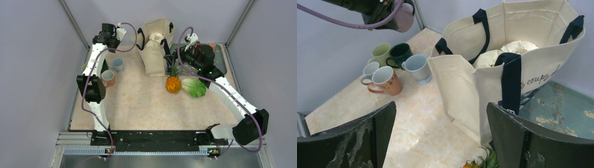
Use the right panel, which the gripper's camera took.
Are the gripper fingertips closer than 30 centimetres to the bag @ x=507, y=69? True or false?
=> True.
